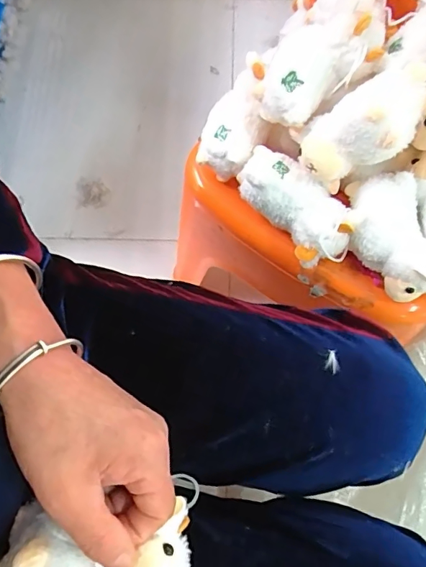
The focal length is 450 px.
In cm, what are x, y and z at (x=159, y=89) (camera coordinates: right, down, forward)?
(-12.0, -43.5, 102.3)

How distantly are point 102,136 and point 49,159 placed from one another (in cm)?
12.0

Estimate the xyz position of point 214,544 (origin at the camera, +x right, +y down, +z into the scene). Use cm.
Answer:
(0.1, 17.3, 30.0)

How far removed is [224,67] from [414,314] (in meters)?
0.706

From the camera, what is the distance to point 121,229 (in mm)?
852

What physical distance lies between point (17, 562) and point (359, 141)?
1.267ft

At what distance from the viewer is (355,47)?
0.398 m

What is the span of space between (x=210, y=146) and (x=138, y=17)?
2.606ft

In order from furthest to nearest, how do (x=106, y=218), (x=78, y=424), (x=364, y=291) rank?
(x=106, y=218) → (x=364, y=291) → (x=78, y=424)

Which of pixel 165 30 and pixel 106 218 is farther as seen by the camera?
pixel 165 30

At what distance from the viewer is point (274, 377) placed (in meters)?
0.315

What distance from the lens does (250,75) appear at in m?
0.454

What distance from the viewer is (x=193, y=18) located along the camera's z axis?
1055 mm

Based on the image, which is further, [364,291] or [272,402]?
[364,291]

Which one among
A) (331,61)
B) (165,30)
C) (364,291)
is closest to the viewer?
(331,61)

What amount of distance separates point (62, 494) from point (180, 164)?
0.740 meters

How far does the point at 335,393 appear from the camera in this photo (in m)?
0.305

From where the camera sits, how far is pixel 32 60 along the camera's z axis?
989mm

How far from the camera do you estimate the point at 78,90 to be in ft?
3.306

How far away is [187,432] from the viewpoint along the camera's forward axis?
0.328 metres

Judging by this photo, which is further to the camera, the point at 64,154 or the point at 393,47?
the point at 64,154

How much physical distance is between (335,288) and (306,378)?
17.7 cm

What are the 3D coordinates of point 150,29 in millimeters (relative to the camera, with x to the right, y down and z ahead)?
(-146, -590, 1064)
